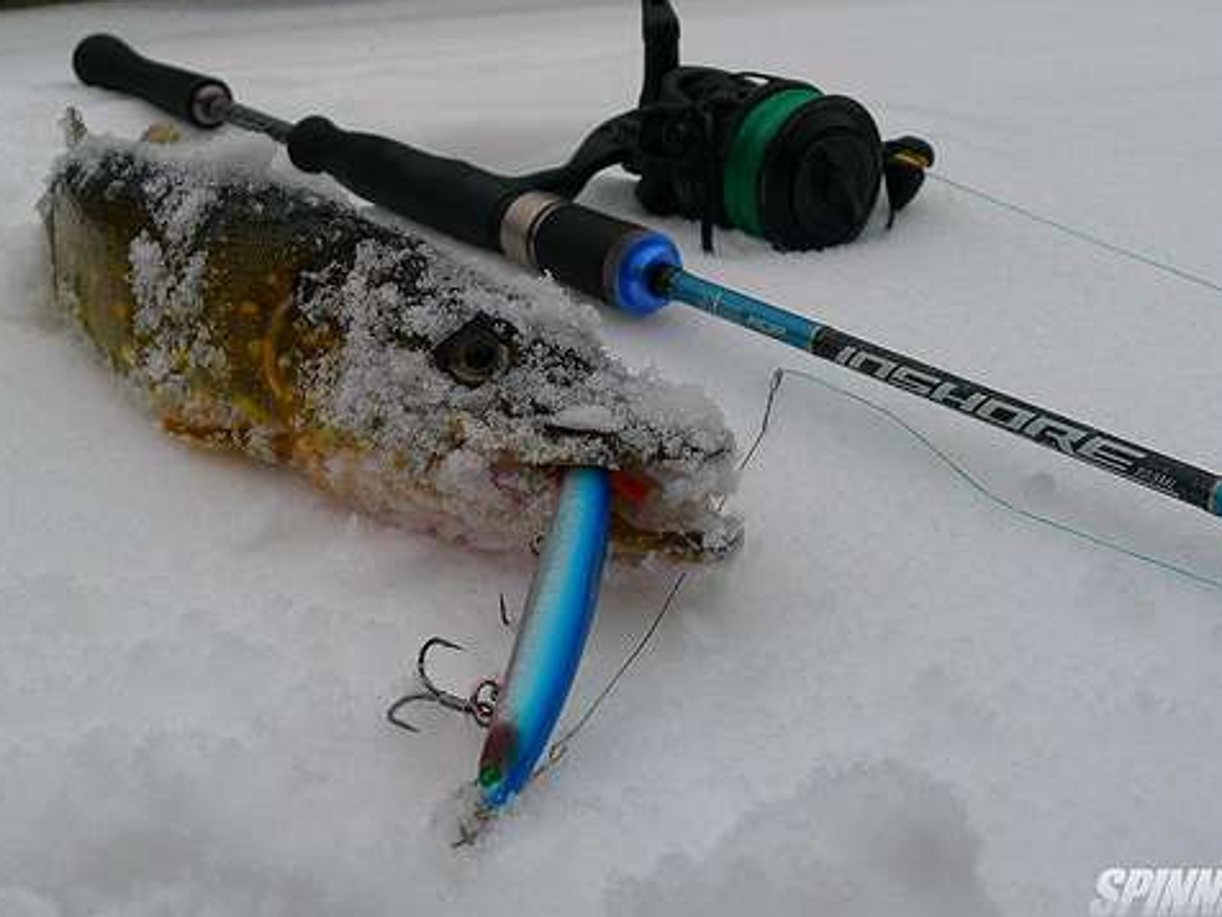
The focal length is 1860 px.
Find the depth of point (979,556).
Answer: About 443 mm from the camera.
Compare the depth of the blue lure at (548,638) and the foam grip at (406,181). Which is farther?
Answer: It would be the foam grip.
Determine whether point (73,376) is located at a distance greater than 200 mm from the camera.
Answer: Yes.
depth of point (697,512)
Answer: Around 414 mm.
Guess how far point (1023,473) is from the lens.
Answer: About 475 mm.
